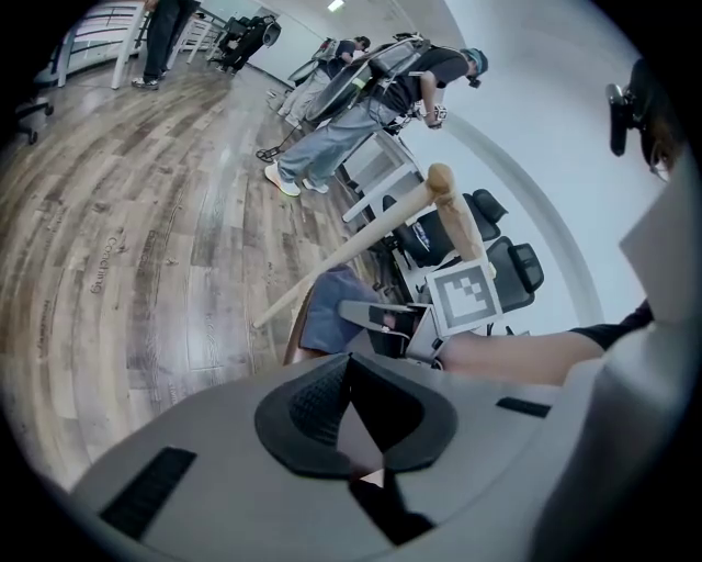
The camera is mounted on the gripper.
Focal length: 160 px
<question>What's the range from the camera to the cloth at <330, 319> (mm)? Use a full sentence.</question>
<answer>The cloth at <330, 319> has a depth from the camera of 224 mm.</answer>
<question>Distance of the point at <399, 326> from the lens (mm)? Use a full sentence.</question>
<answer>The image puts the point at <399, 326> at a depth of 173 mm.</answer>
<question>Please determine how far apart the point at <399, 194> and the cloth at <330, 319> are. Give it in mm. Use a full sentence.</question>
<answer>The distance separating the point at <399, 194> and the cloth at <330, 319> is roughly 1503 mm.</answer>
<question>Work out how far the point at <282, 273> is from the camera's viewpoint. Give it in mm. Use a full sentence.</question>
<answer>In this image, the depth of the point at <282, 273> is roughly 735 mm.</answer>
